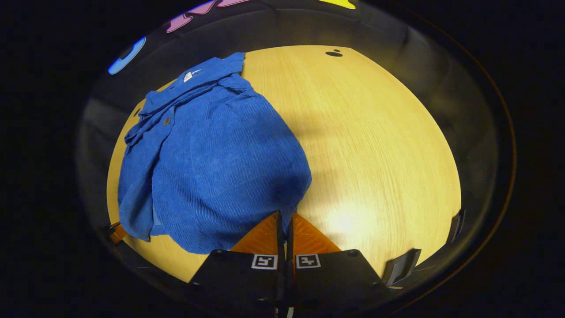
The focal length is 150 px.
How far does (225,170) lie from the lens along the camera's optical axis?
0.161 meters

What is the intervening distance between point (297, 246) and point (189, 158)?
192 mm

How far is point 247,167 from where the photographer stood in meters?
0.159

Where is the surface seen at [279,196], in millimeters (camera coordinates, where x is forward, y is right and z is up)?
(149, -4, -42)

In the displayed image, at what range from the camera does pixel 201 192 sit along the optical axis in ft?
0.511

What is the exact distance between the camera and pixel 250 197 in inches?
5.85

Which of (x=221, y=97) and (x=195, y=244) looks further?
(x=221, y=97)

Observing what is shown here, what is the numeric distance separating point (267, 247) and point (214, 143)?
163mm

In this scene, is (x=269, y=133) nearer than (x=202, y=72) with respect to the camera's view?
Yes

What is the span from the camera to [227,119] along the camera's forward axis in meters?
0.195

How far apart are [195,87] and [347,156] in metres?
0.335

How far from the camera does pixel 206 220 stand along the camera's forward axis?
0.137 meters

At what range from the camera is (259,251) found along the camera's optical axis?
78 millimetres

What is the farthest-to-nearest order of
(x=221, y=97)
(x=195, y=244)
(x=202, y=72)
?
(x=202, y=72) > (x=221, y=97) > (x=195, y=244)

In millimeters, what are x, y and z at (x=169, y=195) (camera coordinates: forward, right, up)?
(153, -168, -55)

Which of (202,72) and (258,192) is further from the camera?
(202,72)

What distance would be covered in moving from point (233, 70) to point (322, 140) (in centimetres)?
28.9

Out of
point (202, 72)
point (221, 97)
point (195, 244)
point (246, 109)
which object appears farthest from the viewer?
point (202, 72)

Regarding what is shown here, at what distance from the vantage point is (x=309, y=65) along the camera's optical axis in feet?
0.861

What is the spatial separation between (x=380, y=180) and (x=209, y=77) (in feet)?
1.327

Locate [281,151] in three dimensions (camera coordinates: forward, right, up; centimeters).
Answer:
(16.5, -0.2, 1.5)

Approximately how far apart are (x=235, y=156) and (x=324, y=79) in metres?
0.238

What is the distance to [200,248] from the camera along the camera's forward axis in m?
0.127
